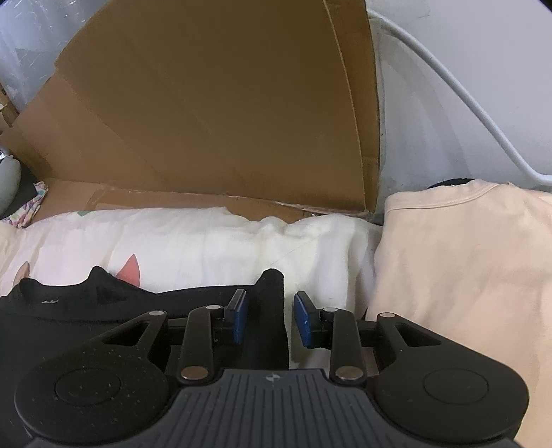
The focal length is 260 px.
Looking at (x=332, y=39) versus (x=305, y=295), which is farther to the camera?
(x=305, y=295)

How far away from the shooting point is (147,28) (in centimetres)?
10.6

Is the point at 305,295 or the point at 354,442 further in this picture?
the point at 305,295

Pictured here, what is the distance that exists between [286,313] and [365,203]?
104 millimetres

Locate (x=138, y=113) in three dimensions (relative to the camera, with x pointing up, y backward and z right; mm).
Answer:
(92, -186, -113)

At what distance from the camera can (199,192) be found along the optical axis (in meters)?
0.28

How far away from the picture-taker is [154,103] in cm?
16.9

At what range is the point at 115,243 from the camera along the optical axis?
0.856 ft

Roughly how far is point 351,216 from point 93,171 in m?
0.42

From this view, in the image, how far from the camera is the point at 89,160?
35.1 cm

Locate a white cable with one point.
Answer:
(454, 83)

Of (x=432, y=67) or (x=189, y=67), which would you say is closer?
(x=432, y=67)

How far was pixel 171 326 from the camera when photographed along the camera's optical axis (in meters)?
0.09

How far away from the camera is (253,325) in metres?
0.14

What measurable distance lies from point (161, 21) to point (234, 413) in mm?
166

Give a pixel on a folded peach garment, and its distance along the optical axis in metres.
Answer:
(472,263), 0.106 metres

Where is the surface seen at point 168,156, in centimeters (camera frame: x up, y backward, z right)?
(6.5, -23.5, -10.2)

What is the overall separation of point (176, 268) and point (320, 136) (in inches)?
6.08

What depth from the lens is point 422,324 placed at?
0.339ft
